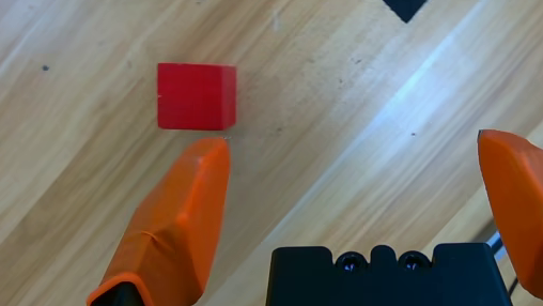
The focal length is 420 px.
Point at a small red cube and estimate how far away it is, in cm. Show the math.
Location: (197, 94)
Edges: (196, 64), (196, 129)
Size in pixels = 129 - 64 = 65 px
True size ≈ 3.9 cm
Depth = focal length × true size / size in pixels = 420 × 3.9 / 65 = 25.2 cm
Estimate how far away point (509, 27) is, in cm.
29.1
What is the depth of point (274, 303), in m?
0.07
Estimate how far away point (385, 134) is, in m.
0.30
